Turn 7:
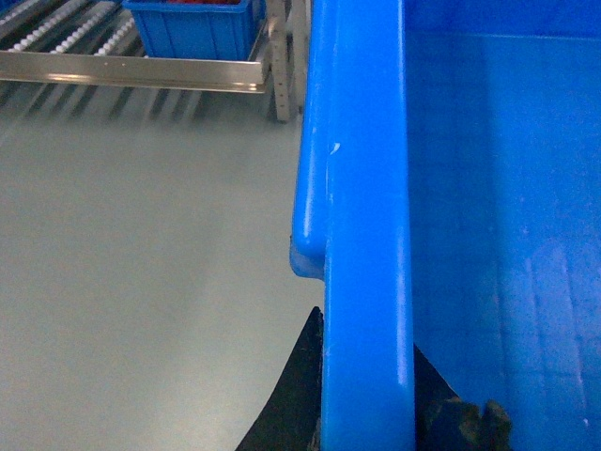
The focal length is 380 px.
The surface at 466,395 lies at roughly 21 centimetres from the camera.
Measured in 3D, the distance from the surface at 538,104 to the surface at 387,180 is 24 centimetres.
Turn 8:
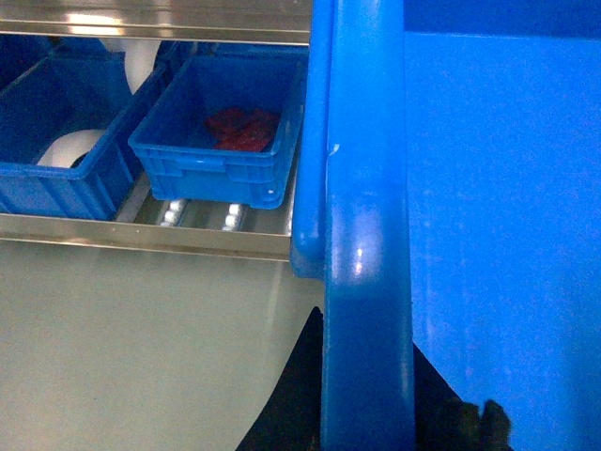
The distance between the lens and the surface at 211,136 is 111 centimetres.
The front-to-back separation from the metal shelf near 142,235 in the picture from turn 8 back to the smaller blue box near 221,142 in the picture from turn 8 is 16 centimetres.
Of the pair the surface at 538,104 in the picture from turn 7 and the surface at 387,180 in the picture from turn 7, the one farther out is the surface at 538,104 in the picture from turn 7.
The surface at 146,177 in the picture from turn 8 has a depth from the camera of 92 centimetres.
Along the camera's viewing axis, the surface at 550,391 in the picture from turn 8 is 21 centimetres out.
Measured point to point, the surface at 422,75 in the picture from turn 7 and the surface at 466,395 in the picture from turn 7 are 20 centimetres apart.
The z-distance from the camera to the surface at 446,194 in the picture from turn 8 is 24 centimetres.
